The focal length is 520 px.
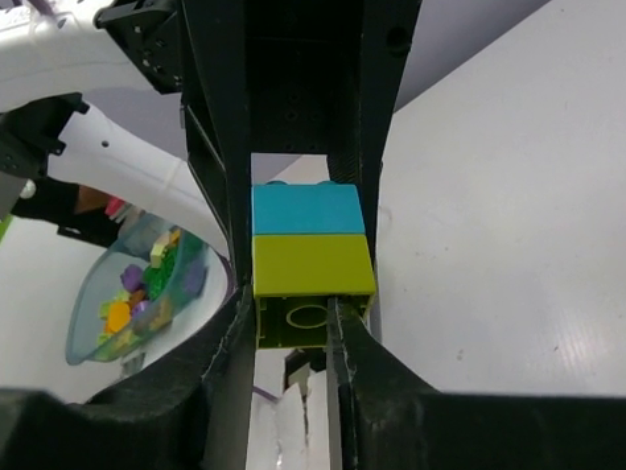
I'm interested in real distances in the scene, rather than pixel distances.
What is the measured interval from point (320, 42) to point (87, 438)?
16.9 cm

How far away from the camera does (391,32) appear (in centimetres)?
16.3

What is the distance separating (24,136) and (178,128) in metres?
0.361

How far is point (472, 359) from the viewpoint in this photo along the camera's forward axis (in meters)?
0.442

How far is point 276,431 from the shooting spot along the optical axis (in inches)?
1.70

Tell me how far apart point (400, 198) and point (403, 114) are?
155 millimetres

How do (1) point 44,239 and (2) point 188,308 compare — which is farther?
(1) point 44,239

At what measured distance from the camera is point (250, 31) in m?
0.175

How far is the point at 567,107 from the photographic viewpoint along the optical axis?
0.508m

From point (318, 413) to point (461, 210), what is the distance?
20.90 inches

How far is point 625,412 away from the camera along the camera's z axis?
0.036m

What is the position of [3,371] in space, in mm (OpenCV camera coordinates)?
(-906, 399, 1500)

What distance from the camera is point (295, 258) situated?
0.464 ft

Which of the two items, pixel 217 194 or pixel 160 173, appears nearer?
pixel 217 194

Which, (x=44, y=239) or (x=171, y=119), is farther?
(x=44, y=239)

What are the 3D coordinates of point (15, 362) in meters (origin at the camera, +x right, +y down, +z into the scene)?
(-0.858, 0.367, 1.478)

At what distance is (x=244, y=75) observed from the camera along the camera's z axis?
15.4 cm

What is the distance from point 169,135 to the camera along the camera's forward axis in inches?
31.15

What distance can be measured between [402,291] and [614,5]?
1.202 feet

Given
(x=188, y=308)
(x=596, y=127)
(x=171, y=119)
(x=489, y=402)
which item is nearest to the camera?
(x=489, y=402)

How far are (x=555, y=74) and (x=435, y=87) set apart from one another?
0.583 feet

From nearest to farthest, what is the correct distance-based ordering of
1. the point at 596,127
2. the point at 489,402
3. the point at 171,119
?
the point at 489,402, the point at 596,127, the point at 171,119

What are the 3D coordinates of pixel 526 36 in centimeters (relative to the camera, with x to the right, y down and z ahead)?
(25.1, -23.5, 60.8)
